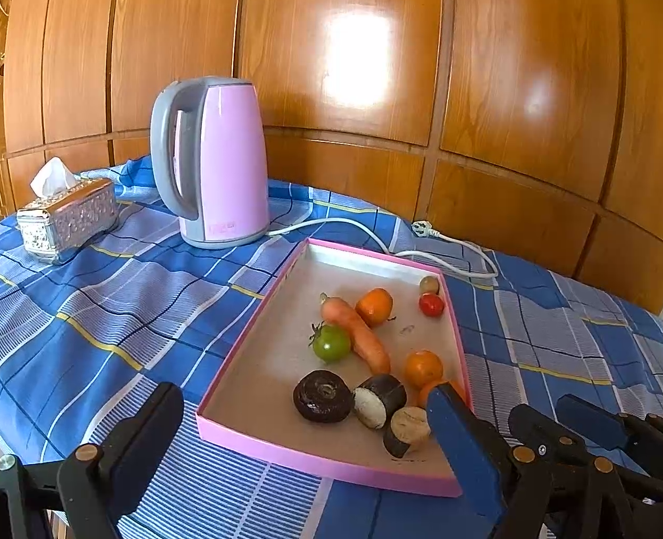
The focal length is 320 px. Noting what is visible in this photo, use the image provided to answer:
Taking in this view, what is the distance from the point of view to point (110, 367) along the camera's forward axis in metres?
0.221

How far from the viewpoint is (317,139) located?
0.570 meters

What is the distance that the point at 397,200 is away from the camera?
1.936 ft

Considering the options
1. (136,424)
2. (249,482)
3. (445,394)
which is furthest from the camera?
(249,482)

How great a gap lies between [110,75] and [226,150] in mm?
560

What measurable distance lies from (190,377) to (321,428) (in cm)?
11.6

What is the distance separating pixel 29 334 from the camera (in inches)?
9.18

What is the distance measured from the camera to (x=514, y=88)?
0.440m

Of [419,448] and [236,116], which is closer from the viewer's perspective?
[419,448]

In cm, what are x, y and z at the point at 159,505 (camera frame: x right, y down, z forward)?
(-10.4, 14.5, 13.7)

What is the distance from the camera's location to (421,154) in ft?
1.800

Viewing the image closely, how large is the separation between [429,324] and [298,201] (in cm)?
36.2

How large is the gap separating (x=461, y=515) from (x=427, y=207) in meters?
0.524

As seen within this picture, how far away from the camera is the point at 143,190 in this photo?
0.640 meters

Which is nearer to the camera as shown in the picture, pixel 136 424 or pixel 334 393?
pixel 136 424

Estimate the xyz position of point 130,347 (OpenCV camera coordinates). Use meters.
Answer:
(-0.183, 0.069, 0.245)

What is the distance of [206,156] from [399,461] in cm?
39.4

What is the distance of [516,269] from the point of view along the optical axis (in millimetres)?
511

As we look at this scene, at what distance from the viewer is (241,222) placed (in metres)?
0.438

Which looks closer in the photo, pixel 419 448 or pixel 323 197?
pixel 419 448

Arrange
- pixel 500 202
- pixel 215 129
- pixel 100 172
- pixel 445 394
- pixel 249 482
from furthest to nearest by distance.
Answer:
pixel 100 172, pixel 500 202, pixel 215 129, pixel 249 482, pixel 445 394

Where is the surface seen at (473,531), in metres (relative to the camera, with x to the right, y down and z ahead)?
(0.101, 0.169, 0.144)

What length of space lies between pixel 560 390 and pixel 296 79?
628mm
